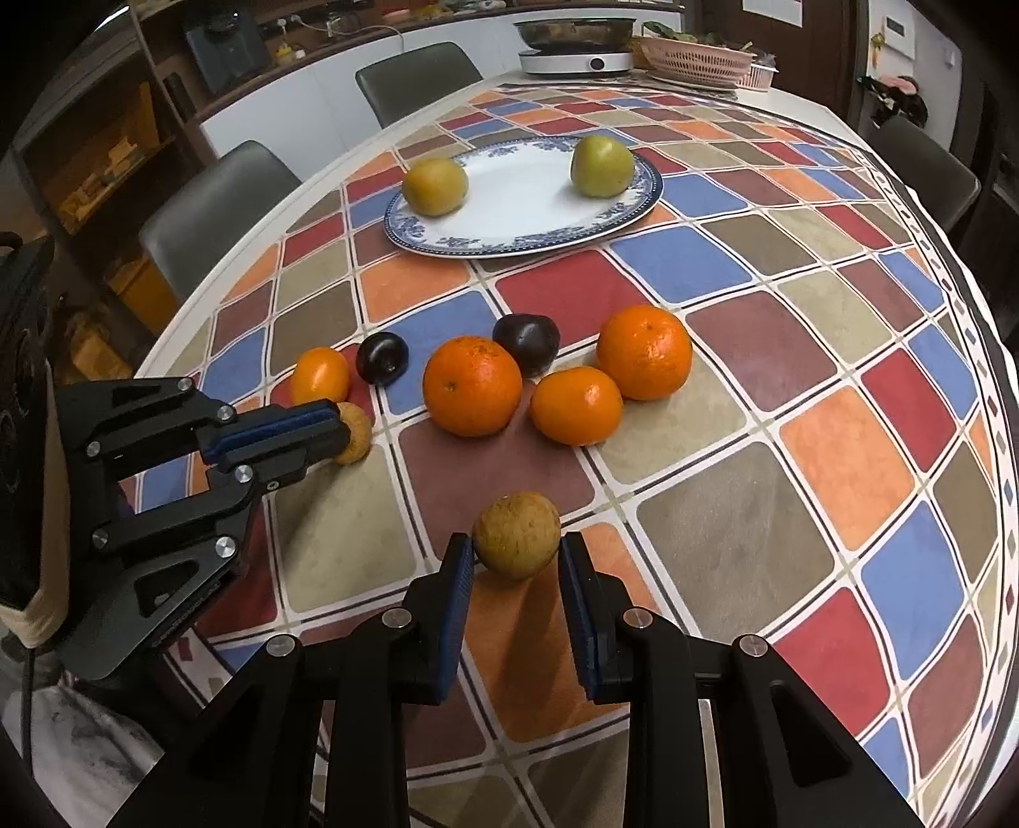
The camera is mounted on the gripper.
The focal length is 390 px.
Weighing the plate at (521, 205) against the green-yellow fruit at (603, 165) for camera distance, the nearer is the green-yellow fruit.
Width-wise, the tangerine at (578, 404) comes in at 3.6 cm.
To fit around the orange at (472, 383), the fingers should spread 4.0 cm.
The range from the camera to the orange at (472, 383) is 14.4 cm.
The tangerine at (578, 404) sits 14.2 cm from the camera.
